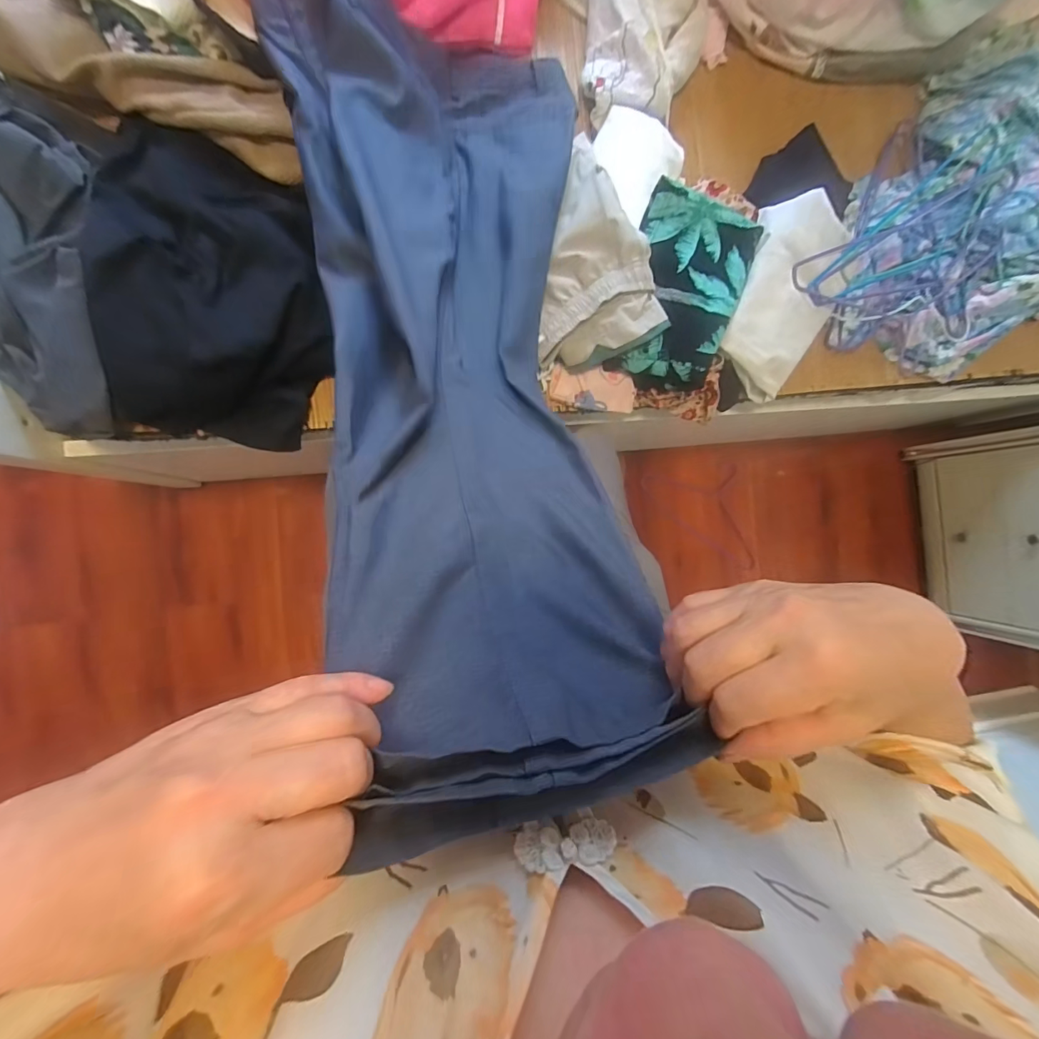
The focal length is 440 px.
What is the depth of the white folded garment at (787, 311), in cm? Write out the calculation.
Endpoints: (815, 189), (753, 402)
Actual size ≈ 34.1 cm
Size in pixels = √((815 − 753)² + (402 − 189)²) = 222 px
Depth = focal length × actual size / size in pixels = 440 × 34.1 / 222 = 67.6 cm
